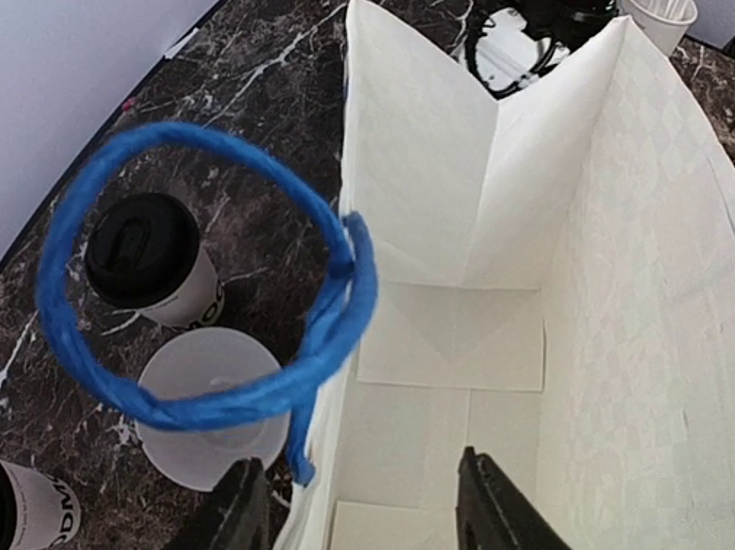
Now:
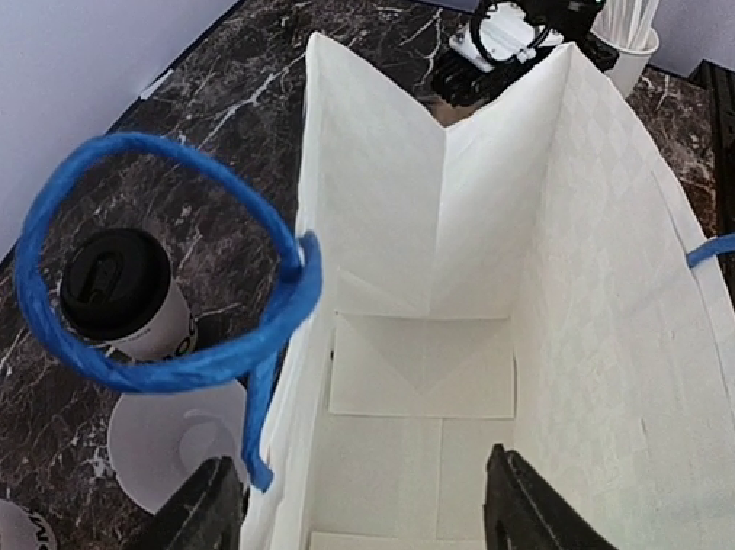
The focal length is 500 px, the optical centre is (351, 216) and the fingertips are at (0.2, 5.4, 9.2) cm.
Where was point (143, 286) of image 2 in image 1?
[171, 254]
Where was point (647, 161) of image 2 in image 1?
[703, 146]
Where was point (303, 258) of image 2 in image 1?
[354, 252]
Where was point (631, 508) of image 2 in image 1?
[666, 499]
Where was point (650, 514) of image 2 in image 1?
[685, 507]
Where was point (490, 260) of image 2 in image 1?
[527, 231]
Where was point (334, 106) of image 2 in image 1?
[375, 73]
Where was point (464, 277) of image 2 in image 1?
[500, 249]
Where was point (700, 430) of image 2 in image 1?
out of view
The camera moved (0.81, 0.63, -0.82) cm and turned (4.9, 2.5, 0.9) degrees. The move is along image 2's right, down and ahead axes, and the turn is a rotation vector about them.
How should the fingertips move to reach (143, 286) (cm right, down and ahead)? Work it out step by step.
Same point in image 1: (171, 254)
Lens distortion: too large to triangulate
Depth ≈ 31.1 cm
Right of the camera ≈ -13.9 cm
Down from the camera ≈ 4.7 cm
From the fingertips = (right, down, depth) − fingertips = (-13.9, 4.7, 31.1) − (0.2, 5.4, 9.2) = (-14.1, -0.7, 21.9) cm
Would closing now pinch that exact spot? no
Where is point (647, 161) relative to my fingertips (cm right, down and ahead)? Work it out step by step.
Same point in image 1: (703, 146)
Lens distortion: too large to triangulate
Depth ≈ 15.2 cm
Right of the camera ≈ 10.3 cm
Down from the camera ≈ -1.9 cm
From the fingertips = (right, down, depth) − fingertips = (10.3, -1.9, 15.2) − (0.2, 5.4, 9.2) = (10.1, -7.3, 6.0) cm
Would closing now pinch that exact spot? no
